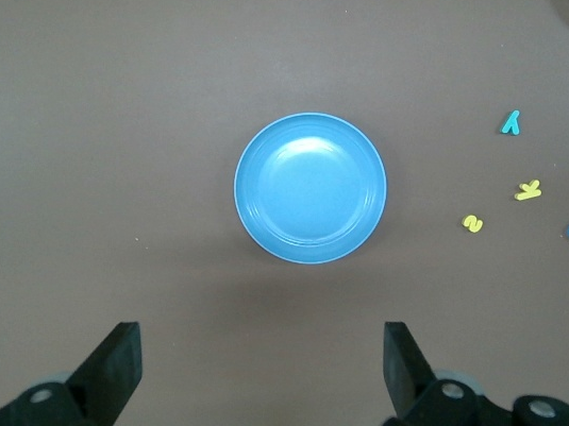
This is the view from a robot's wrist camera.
1. sideways move needed to align with the blue plate at (310, 187) in inches? Answer in a sentence.
The lateral shift required before the jaws line up with the blue plate at (310, 187) is 1.5 inches right.
2. How far forward, along the gripper's axis, is the blue plate at (310, 187) from the tips of the jaws in inches? Answer in a sentence.
The gripper's remaining advance to be level with the blue plate at (310, 187) is 15.3 inches.
3. Please tell me how far I should go up or down in the end effector's frame to center on the blue plate at (310, 187). I need it in inches. Answer in a sentence.
The gripper-frame vertical offset from the gripper line to the blue plate at (310, 187) comes out to 0.5 inches up.
